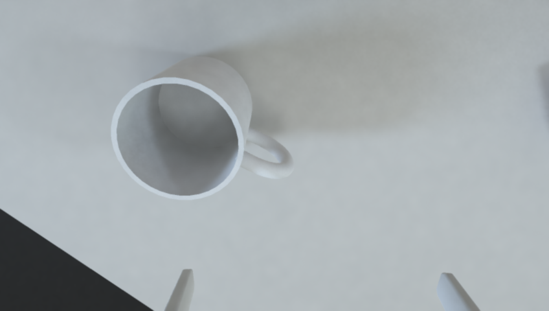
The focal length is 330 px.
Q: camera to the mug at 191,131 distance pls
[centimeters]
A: 25.6 centimeters
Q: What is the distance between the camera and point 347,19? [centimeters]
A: 22.7 centimeters
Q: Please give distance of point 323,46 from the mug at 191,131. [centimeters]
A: 11.7 centimeters
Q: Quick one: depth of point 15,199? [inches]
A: 11.3 inches
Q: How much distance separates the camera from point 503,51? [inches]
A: 9.3 inches
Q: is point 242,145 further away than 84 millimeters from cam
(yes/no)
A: yes
